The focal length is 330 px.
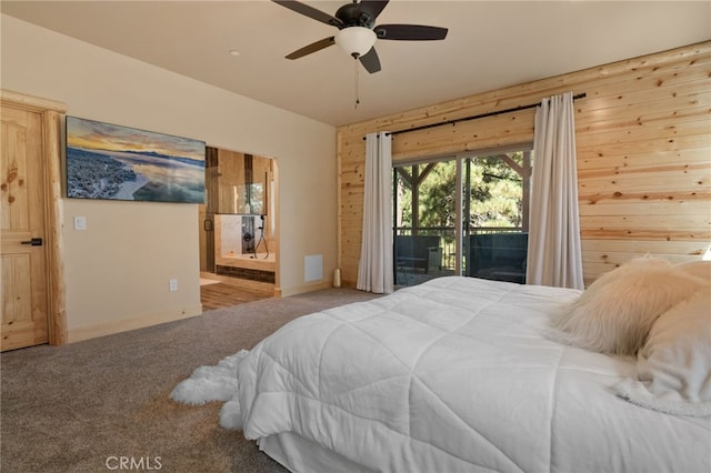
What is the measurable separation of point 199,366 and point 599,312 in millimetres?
2428

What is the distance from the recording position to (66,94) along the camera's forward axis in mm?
2924

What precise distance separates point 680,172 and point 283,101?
4.38 m

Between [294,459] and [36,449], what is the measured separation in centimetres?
124

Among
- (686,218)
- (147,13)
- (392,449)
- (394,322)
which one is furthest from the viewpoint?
(686,218)

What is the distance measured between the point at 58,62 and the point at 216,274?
4.54 metres

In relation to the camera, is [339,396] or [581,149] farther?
[581,149]

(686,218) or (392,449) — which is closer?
(392,449)

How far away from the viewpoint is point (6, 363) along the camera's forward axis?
2.47 m

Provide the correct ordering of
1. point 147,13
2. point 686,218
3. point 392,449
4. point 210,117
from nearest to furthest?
1. point 392,449
2. point 147,13
3. point 686,218
4. point 210,117

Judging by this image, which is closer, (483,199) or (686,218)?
(686,218)

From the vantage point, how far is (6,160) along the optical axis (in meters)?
2.71

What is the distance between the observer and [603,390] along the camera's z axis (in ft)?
2.76

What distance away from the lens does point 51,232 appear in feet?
9.39

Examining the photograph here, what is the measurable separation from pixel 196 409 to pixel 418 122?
4283 millimetres

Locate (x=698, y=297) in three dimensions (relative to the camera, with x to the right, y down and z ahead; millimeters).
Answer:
(969, 171, 944)

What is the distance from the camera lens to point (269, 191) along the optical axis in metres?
6.88

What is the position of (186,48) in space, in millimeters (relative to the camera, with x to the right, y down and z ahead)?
(-1572, -1747, 3096)

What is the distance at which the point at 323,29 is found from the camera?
2789mm

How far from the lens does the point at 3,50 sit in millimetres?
2611

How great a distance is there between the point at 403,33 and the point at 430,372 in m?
2.17

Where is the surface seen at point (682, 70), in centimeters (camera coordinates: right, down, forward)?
(306, -156, 312)

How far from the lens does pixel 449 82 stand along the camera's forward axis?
3859 mm
